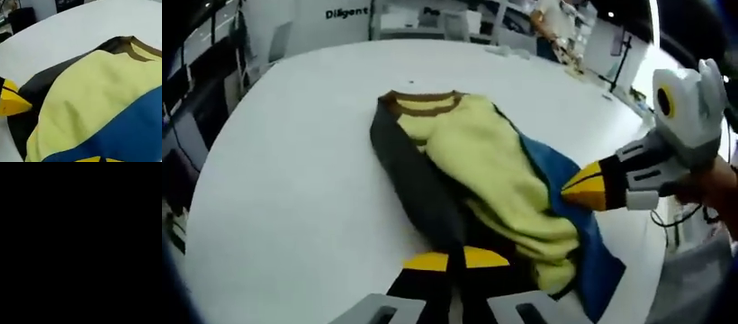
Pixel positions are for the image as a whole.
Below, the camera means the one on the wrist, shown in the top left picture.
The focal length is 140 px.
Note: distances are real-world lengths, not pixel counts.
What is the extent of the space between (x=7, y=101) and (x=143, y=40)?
328 mm

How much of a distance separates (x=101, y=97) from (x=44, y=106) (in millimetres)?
63

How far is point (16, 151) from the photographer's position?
0.533 feet

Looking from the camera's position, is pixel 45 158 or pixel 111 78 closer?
pixel 45 158

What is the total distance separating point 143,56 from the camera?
270 millimetres

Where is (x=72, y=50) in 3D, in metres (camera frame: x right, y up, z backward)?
(-0.020, 0.071, -0.330)

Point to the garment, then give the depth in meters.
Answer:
(109, 115), 0.138 meters

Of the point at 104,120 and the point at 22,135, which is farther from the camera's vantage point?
the point at 22,135

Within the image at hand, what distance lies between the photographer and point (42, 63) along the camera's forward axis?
307 mm

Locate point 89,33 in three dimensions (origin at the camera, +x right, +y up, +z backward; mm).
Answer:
(21, 136, -393)

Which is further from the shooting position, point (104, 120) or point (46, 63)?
point (46, 63)

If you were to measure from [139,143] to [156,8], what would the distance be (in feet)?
2.385

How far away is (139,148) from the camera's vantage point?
0.359 feet

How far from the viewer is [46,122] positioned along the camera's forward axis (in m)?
0.140

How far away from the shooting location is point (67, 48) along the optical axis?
34.0 cm

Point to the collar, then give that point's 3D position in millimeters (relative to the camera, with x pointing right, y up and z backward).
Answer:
[143,50], at (132, 66, -283)

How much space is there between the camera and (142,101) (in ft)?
0.441

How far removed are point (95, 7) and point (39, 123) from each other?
648 mm

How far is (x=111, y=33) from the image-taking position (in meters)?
0.376
